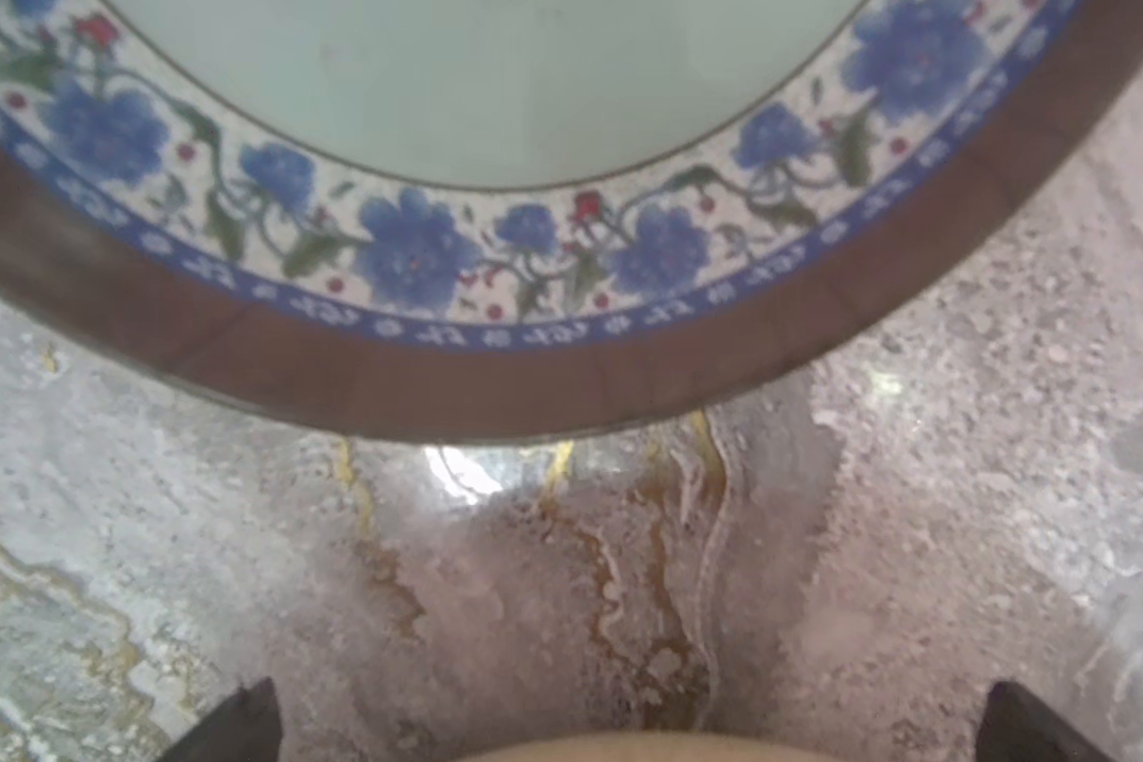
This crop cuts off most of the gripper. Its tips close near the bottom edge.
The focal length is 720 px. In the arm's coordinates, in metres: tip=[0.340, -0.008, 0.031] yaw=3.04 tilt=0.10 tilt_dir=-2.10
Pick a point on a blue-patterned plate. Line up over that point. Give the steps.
Blue-patterned plate: at (456, 52)
Where the gripper would land: (615, 602)
Error right in the image ≈ -0.018 m
Error up in the image ≈ 0.078 m
Image right, in the arm's axes = (cos(yaw), sin(yaw)) = (cos(3.04), sin(3.04)) = (-0.995, 0.101)
Image up, in the arm's axes = (-sin(yaw), cos(yaw)) = (-0.101, -0.995)
Move = error right × image right + error up × image up = -0.018 × (-0.995, 0.101) + 0.078 × (-0.101, -0.995) = (0.010, -0.079) m
New position = tip + move = (0.340, -0.008) + (0.010, -0.079) = (0.350, -0.087) m
Distance to move = √(0.010² + (-0.079)²) = 0.080 m
Lined up already (within 0.02 m)? 0.080 ≥ 0.02, so no
